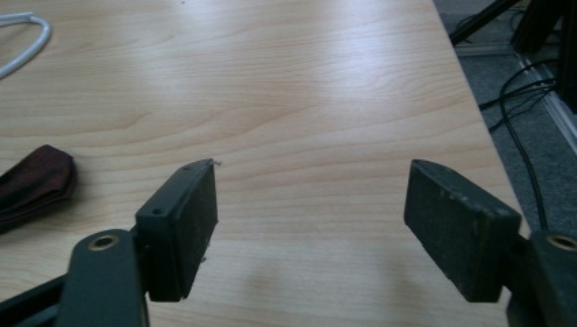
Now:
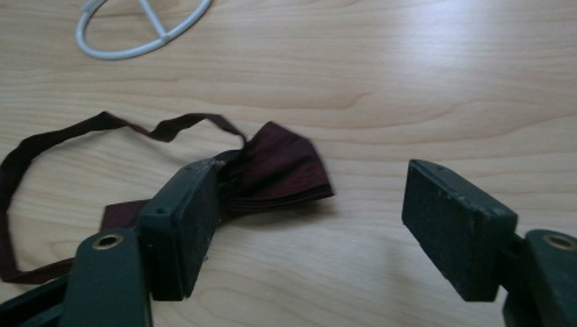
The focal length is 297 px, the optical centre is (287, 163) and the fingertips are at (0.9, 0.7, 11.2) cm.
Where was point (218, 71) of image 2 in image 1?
[25, 108]
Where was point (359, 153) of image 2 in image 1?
[126, 163]
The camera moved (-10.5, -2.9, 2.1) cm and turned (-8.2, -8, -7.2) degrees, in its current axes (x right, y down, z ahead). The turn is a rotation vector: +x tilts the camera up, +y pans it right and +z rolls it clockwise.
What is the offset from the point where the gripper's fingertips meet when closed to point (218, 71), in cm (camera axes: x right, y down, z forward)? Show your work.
In image 1: (25, 108)
Lens distortion: small
Without the rotation = (25, 108) rotated by (8.2, 8, 7.2) degrees = (93, 42)
Parallax in x = 93 - 218 = -125 px
Pixels from centre = 93 - 287 = -194 px
Depth = (focal length * move right - pixels from centre * move ahead) / parallax = (297 * (-10.5) - (-194) * 2.1) / (-125) = (-3118.5 - (-407.4)) / (-125) = -2711.1 / (-125) = 21.7 cm
Right of the camera = (x - centre x) * depth / focal length = (218 - 287) * 21.7 / 297 = -5.0 cm
Down from the camera = (y - centre y) * depth / focal length = (71 - 163) * 21.7 / 297 = -6.7 cm
Offset = (right, down, depth) - fingertips = (-5.0, -6.7, 21.7) - (0.9, 0.7, 11.2) = (-5.9, -7.4, 10.5) cm
Between the fingers? no
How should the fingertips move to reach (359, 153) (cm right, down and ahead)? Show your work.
In image 1: (126, 163)
Lens distortion: small
Without the rotation = (126, 163) rotated by (8.2, 8, 7.2) degrees = (178, 105)
Parallax in x = 178 - 359 = -181 px
Pixels from centre = 178 - 287 = -109 px
Depth = (focal length * move right - pixels from centre * move ahead) / parallax = (297 * (-10.5) - (-109) * 2.1) / (-181) = (-3118.5 - (-228.9)) / (-181) = -2889.6 / (-181) = 16.0 cm
Right of the camera = (x - centre x) * depth / focal length = (359 - 287) * 16.0 / 297 = 3.9 cm
Down from the camera = (y - centre y) * depth / focal length = (153 - 163) * 16.0 / 297 = -0.5 cm
Offset = (right, down, depth) - fingertips = (3.9, -0.5, 16.0) - (0.9, 0.7, 11.2) = (3.0, -1.2, 4.8) cm
Between the fingers? no
